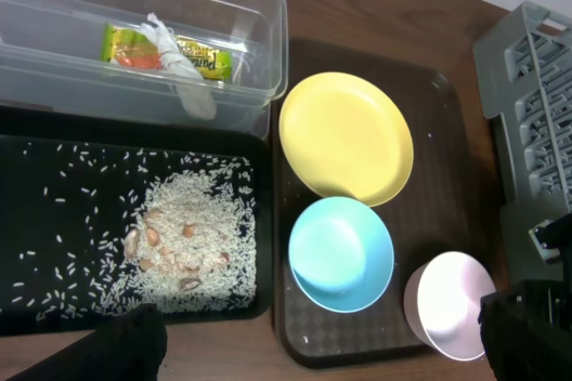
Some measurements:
The off-center distance of the black tray seen at x=20, y=211 from the gripper centerline is 26.6 cm to the left.
The approach-axis offset between the TCP and the brown tray seen at x=328, y=339 is 20.1 cm.
To point right at the brown tray seen at x=328, y=339, I need to shift 0.9 cm to the right and 23.4 cm down.
The scene depth at the black tray seen at x=20, y=211 is 30.8 cm.
